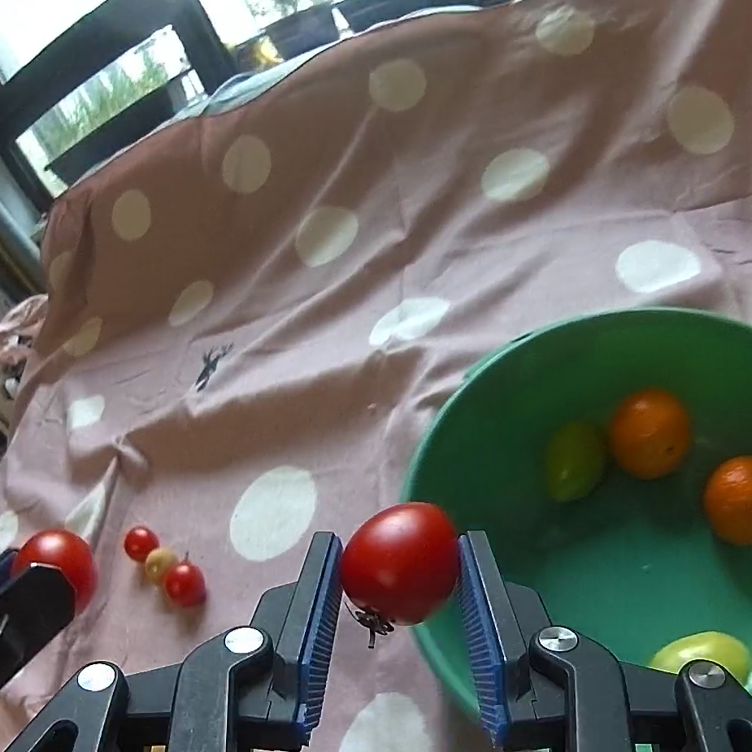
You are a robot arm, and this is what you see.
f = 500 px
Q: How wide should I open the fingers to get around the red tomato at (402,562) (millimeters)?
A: 30 millimeters
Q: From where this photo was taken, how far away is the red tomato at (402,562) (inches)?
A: 4.3 inches
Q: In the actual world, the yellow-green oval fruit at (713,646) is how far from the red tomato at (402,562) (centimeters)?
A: 14.5 centimeters
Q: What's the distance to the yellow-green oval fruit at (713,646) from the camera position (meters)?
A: 0.157 meters
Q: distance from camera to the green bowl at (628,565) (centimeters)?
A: 22.1 centimeters
